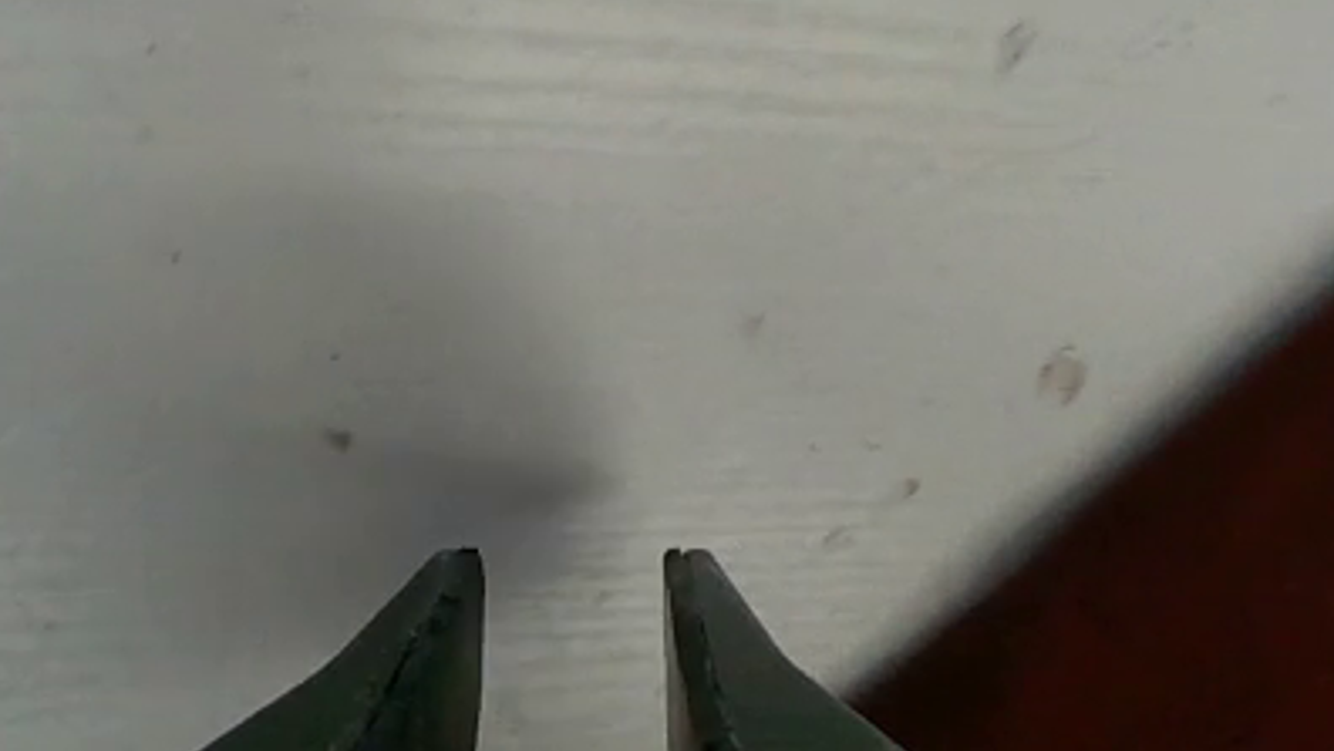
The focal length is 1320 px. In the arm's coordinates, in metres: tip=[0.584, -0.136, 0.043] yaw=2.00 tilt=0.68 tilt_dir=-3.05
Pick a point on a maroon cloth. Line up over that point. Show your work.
Maroon cloth: at (1281, 634)
Where the gripper would land: (543, 509)
Gap right in the image: about 0.111 m
Gap up in the image: about -0.028 m
Image right, in the arm's axes = (cos(yaw), sin(yaw)) = (cos(2.00), sin(2.00)) = (-0.416, 0.909)
Image up, in the arm's axes = (-sin(yaw), cos(yaw)) = (-0.909, -0.416)
Move = gap right * image right + gap up * image up = 0.111 * (-0.416, 0.909) + (-0.028) * (-0.909, -0.416) = (-0.021, 0.113) m
Target = tip + move = (0.584, -0.136) + (-0.021, 0.113) = (0.563, -0.023) m
Length of the move = sqrt((-0.021)^2 + 0.113^2) = 0.115 m
Already lined up (within 0.02 m)? 0.115 >= 0.02, so no
